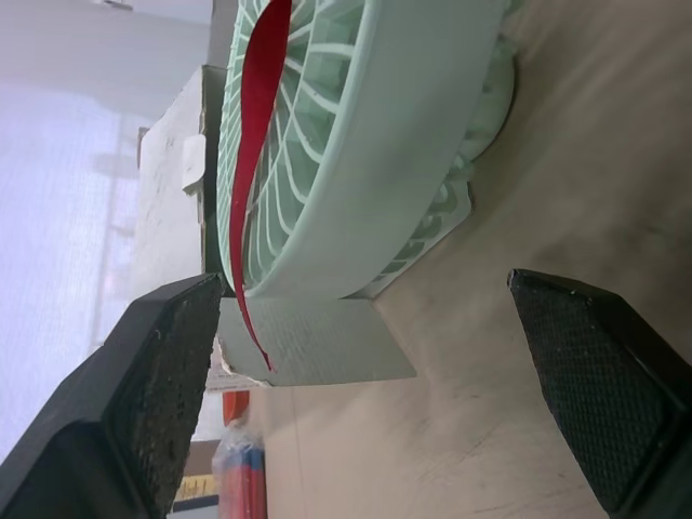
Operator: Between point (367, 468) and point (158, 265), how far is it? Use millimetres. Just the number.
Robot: 155
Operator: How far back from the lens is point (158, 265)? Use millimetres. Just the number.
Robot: 237
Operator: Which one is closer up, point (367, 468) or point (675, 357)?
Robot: point (675, 357)
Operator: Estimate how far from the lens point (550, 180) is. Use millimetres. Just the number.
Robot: 115
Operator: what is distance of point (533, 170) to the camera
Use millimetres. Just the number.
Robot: 121
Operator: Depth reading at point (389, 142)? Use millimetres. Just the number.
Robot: 73
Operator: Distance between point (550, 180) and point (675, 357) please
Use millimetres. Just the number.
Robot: 64
